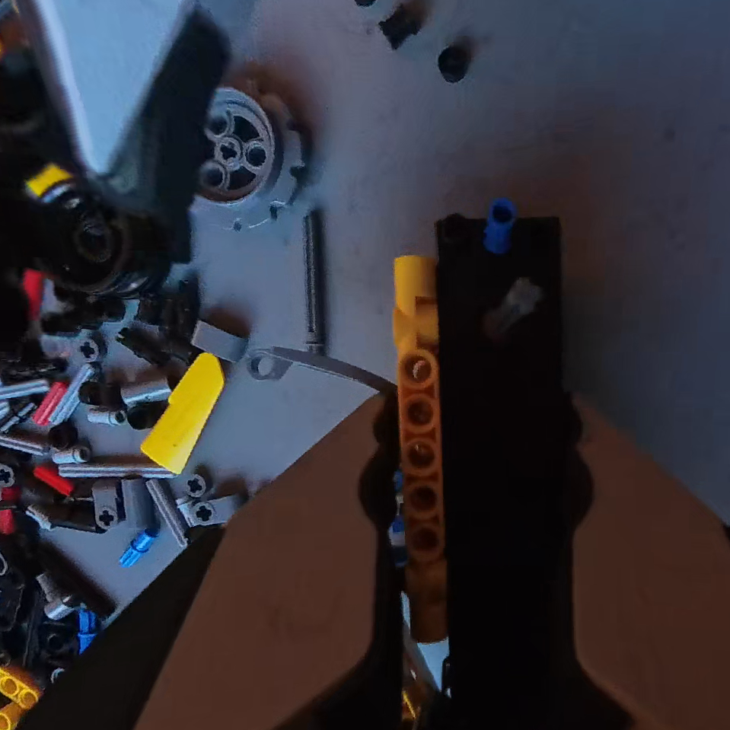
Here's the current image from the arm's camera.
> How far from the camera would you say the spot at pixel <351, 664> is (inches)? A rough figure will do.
3 inches
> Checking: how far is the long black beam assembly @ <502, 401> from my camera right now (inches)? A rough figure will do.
5 inches
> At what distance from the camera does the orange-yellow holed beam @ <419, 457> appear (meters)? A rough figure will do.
0.12 meters
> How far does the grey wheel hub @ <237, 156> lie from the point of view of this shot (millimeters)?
190 millimeters
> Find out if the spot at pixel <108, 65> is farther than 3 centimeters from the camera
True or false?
true
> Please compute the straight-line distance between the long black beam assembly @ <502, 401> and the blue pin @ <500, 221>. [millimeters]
34 millimeters
